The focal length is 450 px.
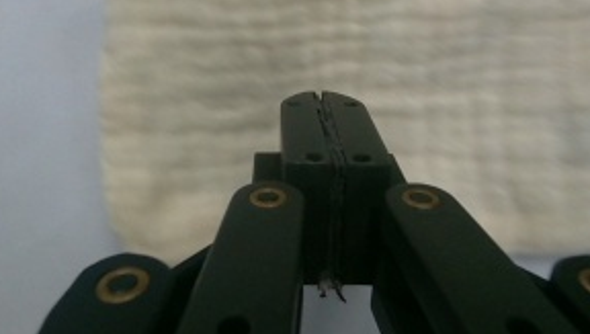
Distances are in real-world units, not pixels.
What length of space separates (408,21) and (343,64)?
25 millimetres

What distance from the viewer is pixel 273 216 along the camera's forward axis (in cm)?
7.3

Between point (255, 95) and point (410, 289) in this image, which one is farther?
point (255, 95)

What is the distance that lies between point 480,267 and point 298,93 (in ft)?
0.24

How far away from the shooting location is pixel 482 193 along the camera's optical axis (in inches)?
4.92

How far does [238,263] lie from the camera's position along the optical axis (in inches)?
2.46

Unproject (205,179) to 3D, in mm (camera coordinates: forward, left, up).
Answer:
(118, 24, -3)

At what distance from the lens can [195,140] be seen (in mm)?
124

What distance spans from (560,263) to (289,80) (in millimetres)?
81

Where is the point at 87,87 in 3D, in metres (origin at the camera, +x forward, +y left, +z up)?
(0.127, 0.060, 0.023)

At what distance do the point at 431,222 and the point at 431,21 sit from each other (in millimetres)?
85

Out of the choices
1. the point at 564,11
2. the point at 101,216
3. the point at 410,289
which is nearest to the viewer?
the point at 410,289

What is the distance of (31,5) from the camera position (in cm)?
13.3

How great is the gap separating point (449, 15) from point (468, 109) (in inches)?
1.22

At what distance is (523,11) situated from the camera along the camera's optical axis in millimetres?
138

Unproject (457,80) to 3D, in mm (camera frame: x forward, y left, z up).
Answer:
(132, -49, 26)

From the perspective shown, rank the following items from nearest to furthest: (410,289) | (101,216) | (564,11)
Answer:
(410,289), (101,216), (564,11)

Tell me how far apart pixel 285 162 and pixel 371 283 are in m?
0.03

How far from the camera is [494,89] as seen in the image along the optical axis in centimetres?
13.2

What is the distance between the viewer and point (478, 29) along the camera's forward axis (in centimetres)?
13.6

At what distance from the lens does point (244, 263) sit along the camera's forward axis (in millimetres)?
63

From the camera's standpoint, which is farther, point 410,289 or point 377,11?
point 377,11

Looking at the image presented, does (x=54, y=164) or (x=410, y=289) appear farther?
(x=54, y=164)
